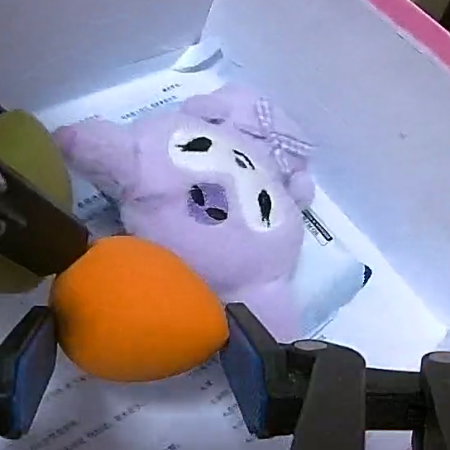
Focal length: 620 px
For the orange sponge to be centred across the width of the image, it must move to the right.
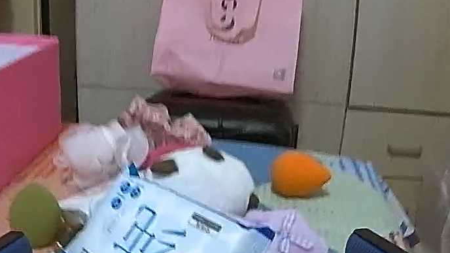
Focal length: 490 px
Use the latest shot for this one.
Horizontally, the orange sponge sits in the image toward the right.
